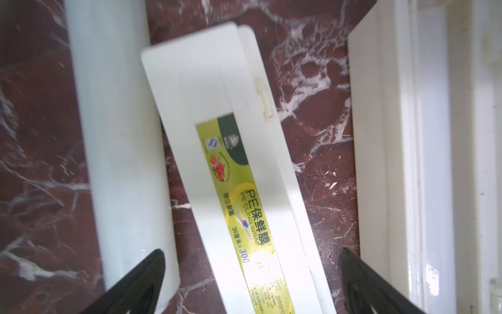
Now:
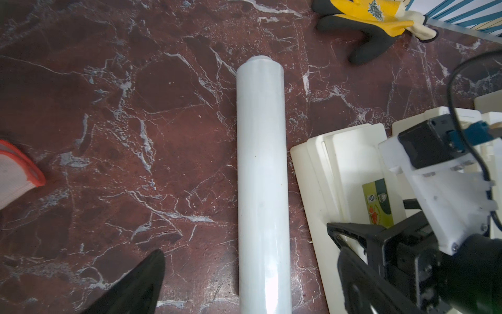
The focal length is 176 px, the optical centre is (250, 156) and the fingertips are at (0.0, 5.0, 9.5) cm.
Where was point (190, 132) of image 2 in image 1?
[55, 85]
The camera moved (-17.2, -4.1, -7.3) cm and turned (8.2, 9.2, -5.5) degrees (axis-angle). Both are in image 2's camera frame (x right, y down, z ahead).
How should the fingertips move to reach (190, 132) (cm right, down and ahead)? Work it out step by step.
In image 1: (55, 85)
Lens distortion: small
Without the rotation = (55, 85) rotated by (-8.2, -9.2, 5.5) degrees = (3, 79)
Parallax in x = 3 - 190 = -187 px
Pixels from centre = 3 - 250 = -247 px
Depth = (focal length · move right - pixels from centre · move ahead) / parallax = (176 · (-17.2) - (-247) · (-7.3)) / (-187) = (-3027.2 - 1803.1) / (-187) = -4830.3 / (-187) = 25.8 cm
Right of the camera ≈ -8.7 cm
Down from the camera ≈ -3.4 cm
From the fingertips = (right, down, depth) - fingertips = (-8.7, -3.4, 25.8) - (0.0, 5.0, 9.5) = (-8.7, -8.4, 16.3) cm
Between the fingers? no
